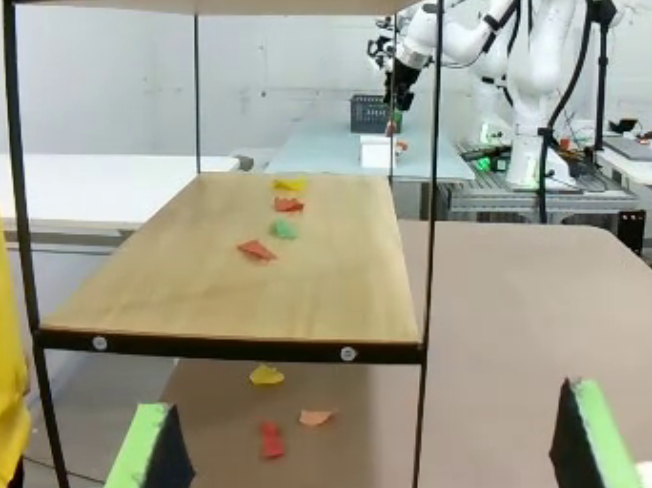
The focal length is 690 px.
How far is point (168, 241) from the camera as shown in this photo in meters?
0.480

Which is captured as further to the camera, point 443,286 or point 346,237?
point 443,286

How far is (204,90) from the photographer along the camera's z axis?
3526 mm

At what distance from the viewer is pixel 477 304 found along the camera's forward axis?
31.27 inches

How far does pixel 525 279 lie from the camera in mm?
878

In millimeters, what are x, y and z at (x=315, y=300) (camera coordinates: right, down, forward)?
(-6, 32, 384)

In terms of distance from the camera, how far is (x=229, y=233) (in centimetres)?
50.2

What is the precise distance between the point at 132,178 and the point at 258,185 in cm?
87.0

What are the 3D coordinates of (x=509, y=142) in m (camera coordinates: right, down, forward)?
(0.678, -0.374, 2.452)

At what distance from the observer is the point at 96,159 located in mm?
1639

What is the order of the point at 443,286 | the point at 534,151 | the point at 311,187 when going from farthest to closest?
the point at 534,151 → the point at 443,286 → the point at 311,187

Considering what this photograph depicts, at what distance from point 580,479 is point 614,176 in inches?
93.76

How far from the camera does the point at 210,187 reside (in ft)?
2.090

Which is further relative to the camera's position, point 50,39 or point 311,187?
point 50,39

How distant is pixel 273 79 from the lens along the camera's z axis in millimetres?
3513

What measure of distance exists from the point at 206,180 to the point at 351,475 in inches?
12.61

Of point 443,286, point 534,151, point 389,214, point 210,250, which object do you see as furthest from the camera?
point 534,151

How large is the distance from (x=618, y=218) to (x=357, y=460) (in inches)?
69.77

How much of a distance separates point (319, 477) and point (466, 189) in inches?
66.30

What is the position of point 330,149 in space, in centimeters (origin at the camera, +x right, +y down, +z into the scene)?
(1.5, -30.3, 219.4)

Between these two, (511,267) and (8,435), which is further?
(511,267)

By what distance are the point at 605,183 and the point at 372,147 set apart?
804 mm

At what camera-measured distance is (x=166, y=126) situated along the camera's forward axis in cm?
342.9
